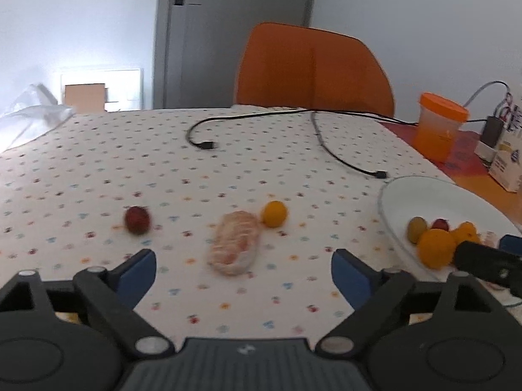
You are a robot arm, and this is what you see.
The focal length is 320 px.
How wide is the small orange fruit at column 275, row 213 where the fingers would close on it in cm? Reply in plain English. Approximately 2.6 cm.
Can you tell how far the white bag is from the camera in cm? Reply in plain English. I'd estimate 37.1 cm.
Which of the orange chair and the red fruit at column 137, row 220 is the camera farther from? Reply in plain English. Probably the orange chair.
